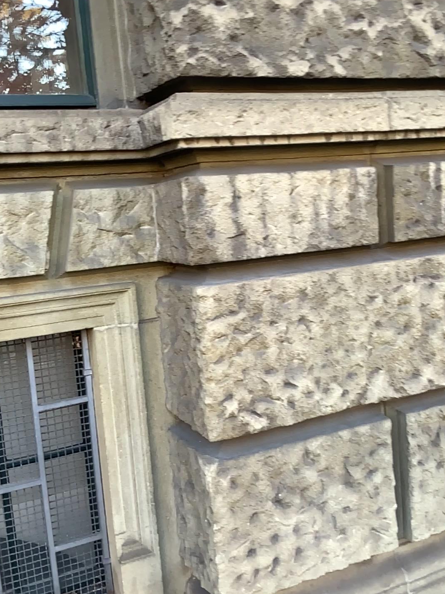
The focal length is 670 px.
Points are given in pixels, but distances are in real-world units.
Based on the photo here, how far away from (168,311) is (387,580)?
118 cm

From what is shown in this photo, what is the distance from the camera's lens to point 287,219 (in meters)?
1.95

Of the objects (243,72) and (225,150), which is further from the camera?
(225,150)

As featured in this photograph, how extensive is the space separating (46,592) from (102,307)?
39.0 inches

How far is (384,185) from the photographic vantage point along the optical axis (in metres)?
2.07

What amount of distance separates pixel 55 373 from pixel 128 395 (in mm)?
262

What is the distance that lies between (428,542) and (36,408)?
1418mm

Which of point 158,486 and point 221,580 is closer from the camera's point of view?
point 221,580

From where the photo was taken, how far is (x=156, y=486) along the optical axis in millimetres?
2292

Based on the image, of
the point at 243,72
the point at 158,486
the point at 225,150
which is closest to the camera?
the point at 243,72

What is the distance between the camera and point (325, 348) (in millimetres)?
2031

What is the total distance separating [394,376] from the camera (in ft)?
7.08

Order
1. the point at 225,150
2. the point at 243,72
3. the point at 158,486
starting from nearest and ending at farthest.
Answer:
1. the point at 243,72
2. the point at 225,150
3. the point at 158,486

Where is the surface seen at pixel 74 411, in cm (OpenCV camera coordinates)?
(-50, 39, 229)

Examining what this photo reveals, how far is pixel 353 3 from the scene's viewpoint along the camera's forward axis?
196 cm

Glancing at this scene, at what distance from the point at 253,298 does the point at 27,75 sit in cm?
112

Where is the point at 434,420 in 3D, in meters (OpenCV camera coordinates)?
(0.73, 0.42, 2.26)

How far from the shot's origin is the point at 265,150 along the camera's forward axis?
6.49ft

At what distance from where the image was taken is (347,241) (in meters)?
2.04

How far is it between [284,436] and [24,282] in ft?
3.01

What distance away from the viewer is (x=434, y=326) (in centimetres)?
220

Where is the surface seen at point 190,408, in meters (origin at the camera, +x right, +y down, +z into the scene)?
(-0.09, 0.33, 2.00)

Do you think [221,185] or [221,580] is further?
[221,580]
